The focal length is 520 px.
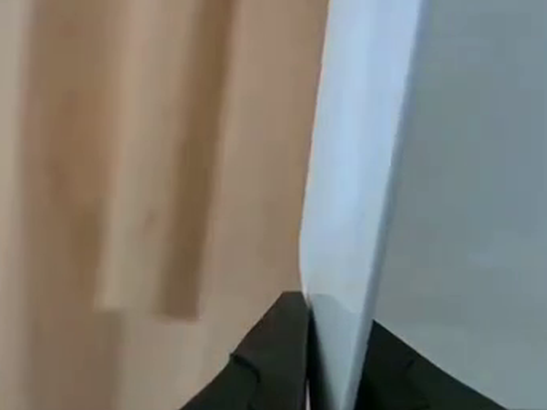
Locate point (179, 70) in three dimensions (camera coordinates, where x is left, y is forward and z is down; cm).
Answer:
(3.9, 21.5, -5.5)

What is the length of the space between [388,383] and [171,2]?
191 millimetres

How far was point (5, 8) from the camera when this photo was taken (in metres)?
0.218

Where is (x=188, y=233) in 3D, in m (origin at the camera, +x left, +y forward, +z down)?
(0.036, 0.216, 0.012)

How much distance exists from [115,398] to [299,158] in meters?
0.130

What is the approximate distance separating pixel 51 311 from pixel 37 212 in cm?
4.3

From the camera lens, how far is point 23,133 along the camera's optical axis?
219 millimetres

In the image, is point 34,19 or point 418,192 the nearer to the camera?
point 418,192

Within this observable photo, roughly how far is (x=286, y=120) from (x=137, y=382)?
12.8 cm

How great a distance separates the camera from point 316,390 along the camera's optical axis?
0.087 metres

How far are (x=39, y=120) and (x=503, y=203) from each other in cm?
18.8

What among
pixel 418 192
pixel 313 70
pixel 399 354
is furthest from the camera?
pixel 313 70

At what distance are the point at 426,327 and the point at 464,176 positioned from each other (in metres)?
0.055

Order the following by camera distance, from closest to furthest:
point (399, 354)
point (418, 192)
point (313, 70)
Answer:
point (399, 354) → point (418, 192) → point (313, 70)

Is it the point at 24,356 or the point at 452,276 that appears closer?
the point at 452,276

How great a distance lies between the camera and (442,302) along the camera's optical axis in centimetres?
18.3

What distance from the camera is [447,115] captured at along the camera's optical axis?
179 millimetres

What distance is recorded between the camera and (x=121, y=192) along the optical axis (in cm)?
21.7

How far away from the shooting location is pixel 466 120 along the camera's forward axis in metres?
0.180

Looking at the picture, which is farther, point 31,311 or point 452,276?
point 31,311

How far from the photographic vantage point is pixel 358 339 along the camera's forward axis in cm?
7.7

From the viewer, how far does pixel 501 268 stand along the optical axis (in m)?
0.187

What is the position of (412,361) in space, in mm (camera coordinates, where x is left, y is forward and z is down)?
(-20, 72, 22)
